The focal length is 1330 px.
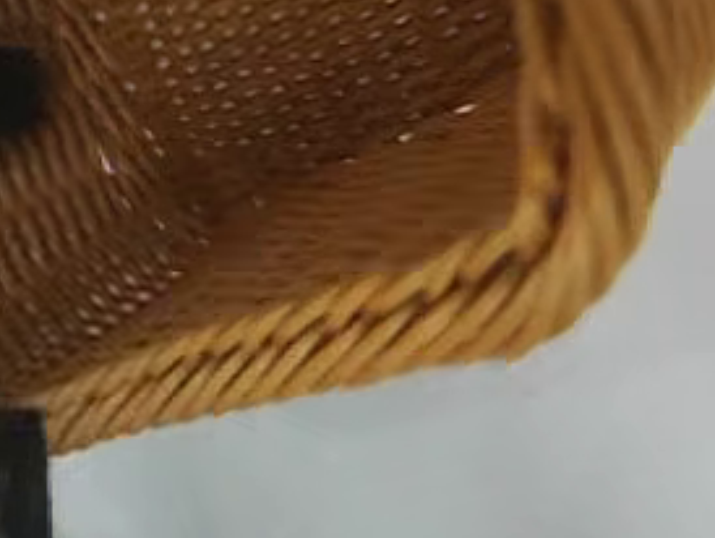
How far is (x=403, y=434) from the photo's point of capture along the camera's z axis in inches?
16.82

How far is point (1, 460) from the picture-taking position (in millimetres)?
114

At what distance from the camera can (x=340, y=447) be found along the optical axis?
452 mm

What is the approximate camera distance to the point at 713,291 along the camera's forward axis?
1.066 feet

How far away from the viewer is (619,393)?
356 millimetres

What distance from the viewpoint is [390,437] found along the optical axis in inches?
17.03

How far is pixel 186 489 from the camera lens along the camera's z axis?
528 mm

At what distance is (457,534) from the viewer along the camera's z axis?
0.424 m

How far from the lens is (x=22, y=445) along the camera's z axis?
12.0cm
